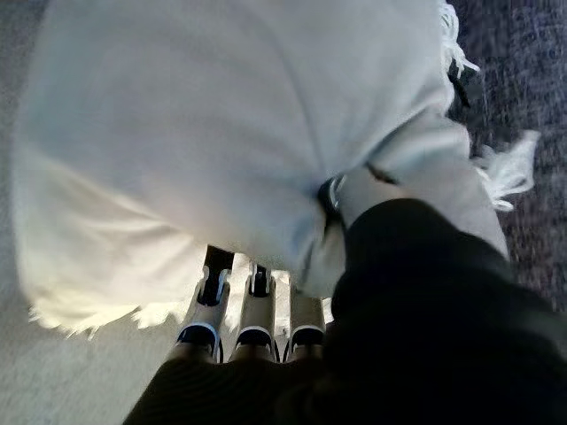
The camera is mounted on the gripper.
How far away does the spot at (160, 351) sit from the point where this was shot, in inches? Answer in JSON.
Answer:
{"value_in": 13.1}
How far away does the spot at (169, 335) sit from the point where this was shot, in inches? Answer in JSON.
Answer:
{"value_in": 13.4}
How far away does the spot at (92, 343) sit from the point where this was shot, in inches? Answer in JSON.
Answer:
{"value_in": 11.7}
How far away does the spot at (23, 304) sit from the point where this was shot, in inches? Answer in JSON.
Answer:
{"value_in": 10.7}
